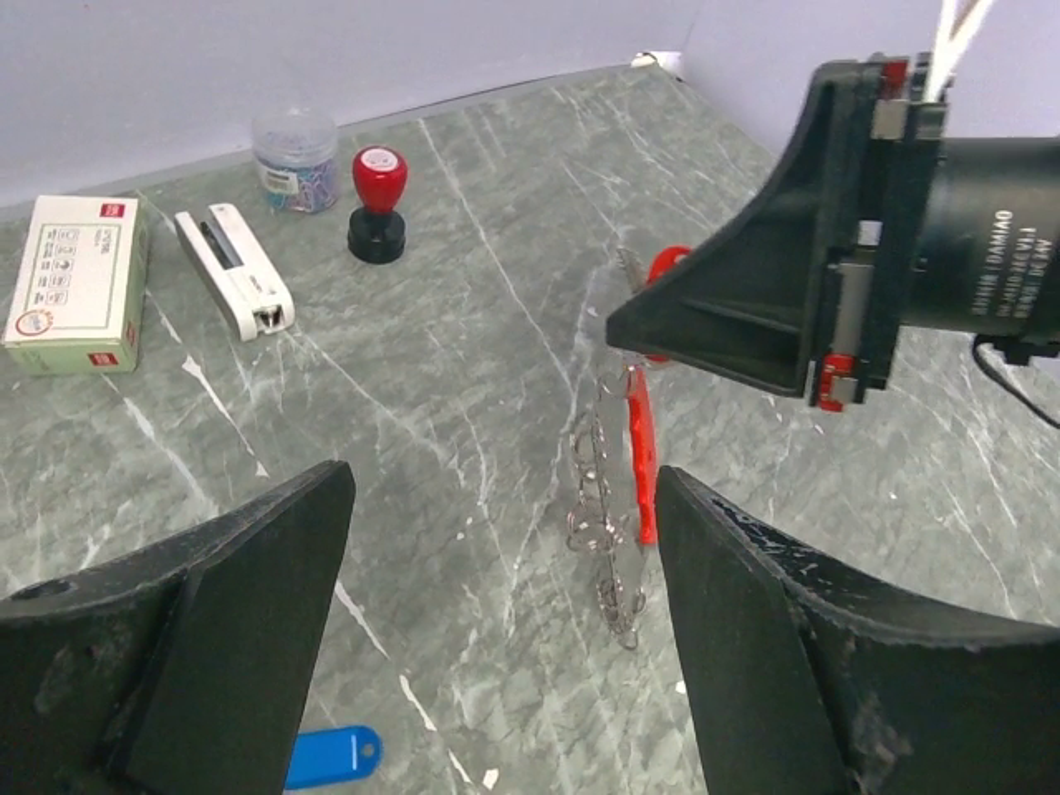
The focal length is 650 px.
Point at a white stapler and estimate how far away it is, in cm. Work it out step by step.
Pixel: (252, 297)
Opposite edges: (208, 285), (264, 250)
Span in pixels = sqrt((264 - 208)^2 + (285 - 250)^2) = 66 px
Physical span ≈ 4.1 cm
Distance = focal length * physical span / span in pixels = 650 * 4.1 / 66 = 40.4 cm
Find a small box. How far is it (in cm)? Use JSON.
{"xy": [83, 274], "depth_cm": 36.5}
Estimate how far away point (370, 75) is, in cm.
55.9
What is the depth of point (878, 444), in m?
0.480
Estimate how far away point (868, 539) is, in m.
0.429
